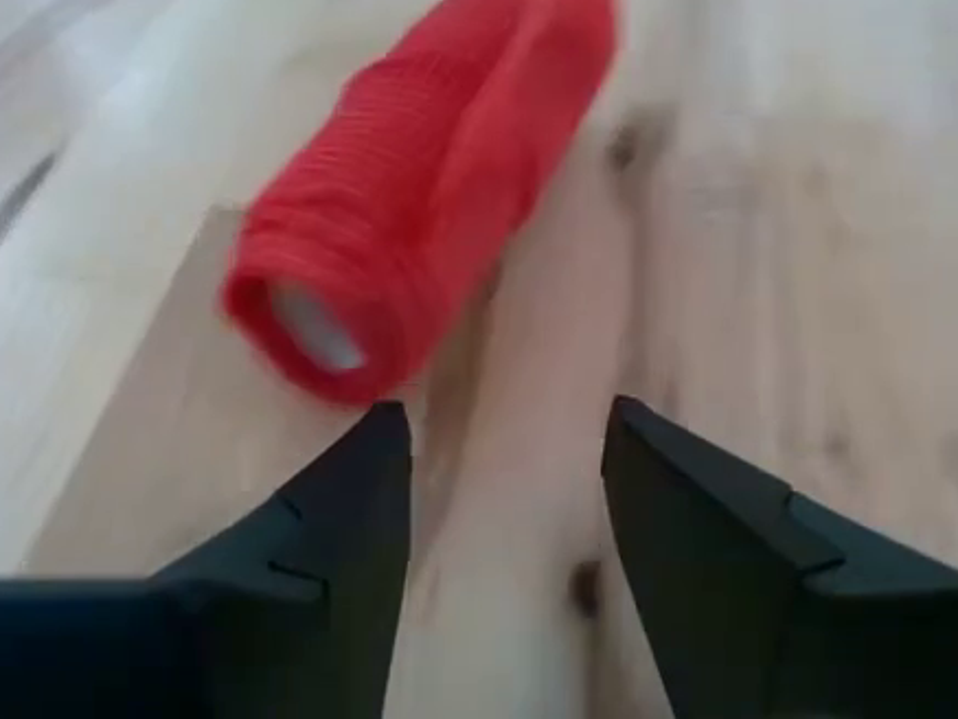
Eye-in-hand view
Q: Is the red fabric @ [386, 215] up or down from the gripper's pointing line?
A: You'd move up.
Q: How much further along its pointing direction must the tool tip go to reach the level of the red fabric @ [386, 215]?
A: Roughly 0.7 cm ahead of the tips.
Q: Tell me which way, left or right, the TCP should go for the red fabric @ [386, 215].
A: Pretty sure it's left.
